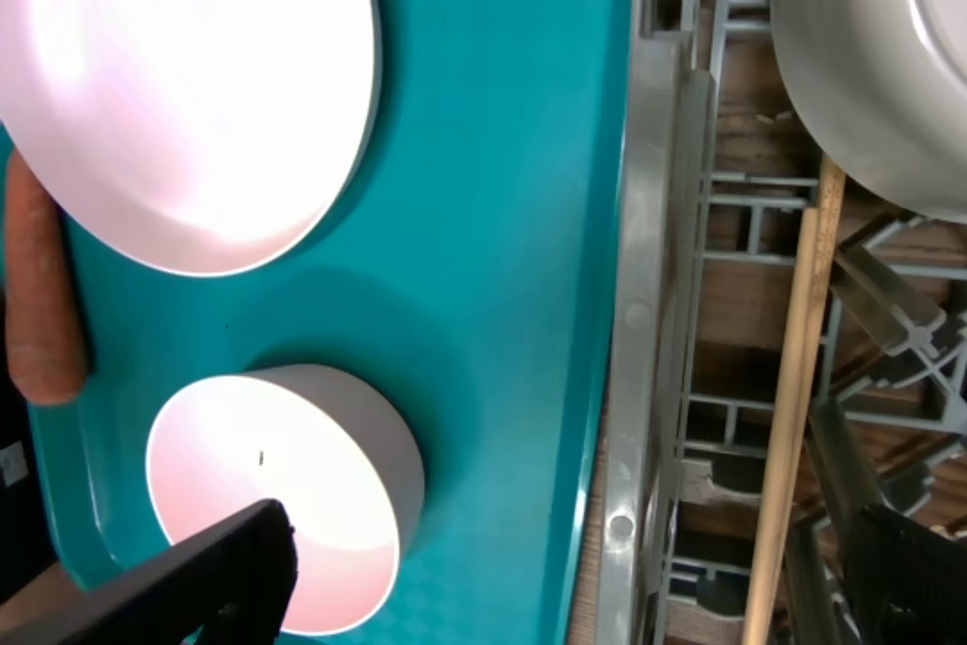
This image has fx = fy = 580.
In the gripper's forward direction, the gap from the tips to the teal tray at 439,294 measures 6.1 inches.
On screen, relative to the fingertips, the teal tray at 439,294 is higher.
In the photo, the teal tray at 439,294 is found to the left of the gripper.
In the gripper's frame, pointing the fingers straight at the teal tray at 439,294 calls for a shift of 2.2 inches to the left and 0.8 inches down.
